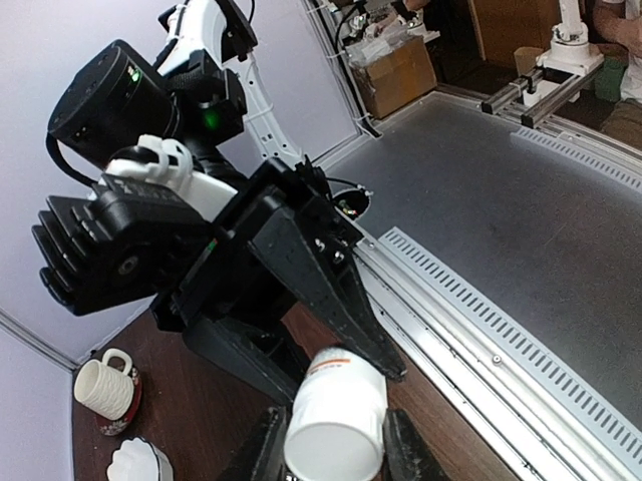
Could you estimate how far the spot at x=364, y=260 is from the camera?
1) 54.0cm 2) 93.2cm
1) 54.0cm
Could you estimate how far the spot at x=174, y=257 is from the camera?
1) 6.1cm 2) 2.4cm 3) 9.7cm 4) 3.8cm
3) 9.7cm
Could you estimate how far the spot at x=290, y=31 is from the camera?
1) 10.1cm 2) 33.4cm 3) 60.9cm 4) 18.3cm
3) 60.9cm
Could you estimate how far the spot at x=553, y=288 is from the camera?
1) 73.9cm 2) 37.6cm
2) 37.6cm
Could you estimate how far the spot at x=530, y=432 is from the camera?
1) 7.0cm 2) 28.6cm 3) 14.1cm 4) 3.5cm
2) 28.6cm
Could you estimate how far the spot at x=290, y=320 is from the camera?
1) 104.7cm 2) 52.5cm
2) 52.5cm
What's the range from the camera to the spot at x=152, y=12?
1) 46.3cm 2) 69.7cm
1) 46.3cm
